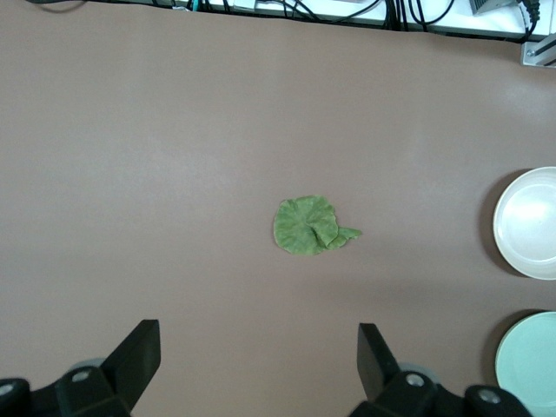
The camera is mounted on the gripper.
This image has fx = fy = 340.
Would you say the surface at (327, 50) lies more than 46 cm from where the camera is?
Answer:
Yes
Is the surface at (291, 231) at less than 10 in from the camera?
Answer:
No
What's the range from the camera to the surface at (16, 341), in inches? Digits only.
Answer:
24
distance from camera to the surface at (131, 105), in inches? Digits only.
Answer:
24
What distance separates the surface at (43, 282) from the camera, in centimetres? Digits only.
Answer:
60
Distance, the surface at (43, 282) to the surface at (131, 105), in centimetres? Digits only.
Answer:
36
